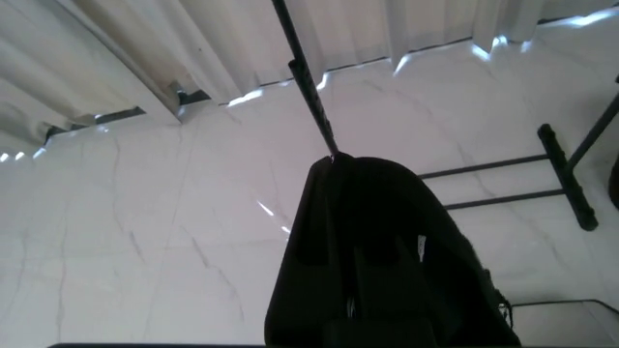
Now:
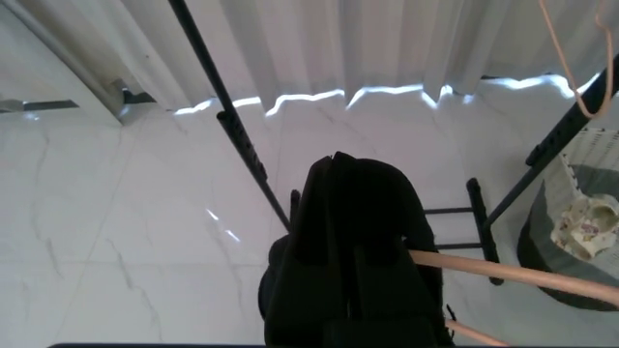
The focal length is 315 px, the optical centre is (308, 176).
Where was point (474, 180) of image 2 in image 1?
[546, 126]
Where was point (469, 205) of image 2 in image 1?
[544, 152]
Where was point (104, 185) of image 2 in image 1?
[172, 178]
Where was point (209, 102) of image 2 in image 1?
[259, 91]
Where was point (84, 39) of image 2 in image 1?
[143, 45]
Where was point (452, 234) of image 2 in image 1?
[528, 183]
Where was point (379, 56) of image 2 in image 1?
[424, 16]
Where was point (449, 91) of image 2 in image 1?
[503, 41]
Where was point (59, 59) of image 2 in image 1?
[124, 67]
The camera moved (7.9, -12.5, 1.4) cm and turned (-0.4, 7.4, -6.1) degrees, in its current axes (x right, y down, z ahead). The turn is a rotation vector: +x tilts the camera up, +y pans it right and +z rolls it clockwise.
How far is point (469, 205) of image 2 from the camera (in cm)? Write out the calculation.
Same point in image 1: (544, 152)
Lens distortion: small
With the camera's turn undone = (544, 152) rotated by (0.4, -7.4, 6.1) degrees = (487, 173)
Parallax in y = 173 − 205 = -32 px
Pixels from centre = 173 − 176 = -3 px
Depth = (focal length × move down − pixels from centre × move ahead) ÷ parallax = (315 × (-12.5) − (-3) × 1.4) ÷ (-32) = (-3937.5 − (-4.2)) ÷ (-32) = -3933.3 ÷ (-32) = 122.9 cm
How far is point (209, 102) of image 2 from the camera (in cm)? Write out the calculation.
Same point in image 1: (259, 91)
Lens distortion: small
With the camera's turn undone = (259, 91) rotated by (0.4, -7.4, 6.1) degrees = (226, 79)
Parallax in y = 79 − 102 = -23 px
Pixels from centre = 79 − 176 = -97 px
Depth = (focal length × move down − pixels from centre × move ahead) ÷ parallax = (315 × (-12.5) − (-97) × 1.4) ÷ (-23) = (-3937.5 − (-135.8)) ÷ (-23) = -3801.7 ÷ (-23) = 165.3 cm
